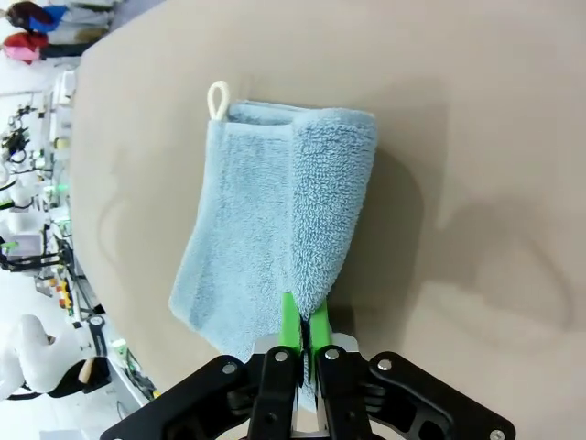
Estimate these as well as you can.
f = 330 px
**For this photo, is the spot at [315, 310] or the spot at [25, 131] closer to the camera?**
The spot at [315, 310].

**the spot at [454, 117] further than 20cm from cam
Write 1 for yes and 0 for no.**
0

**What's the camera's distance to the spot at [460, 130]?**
14.9cm.

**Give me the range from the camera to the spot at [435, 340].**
17.0cm.

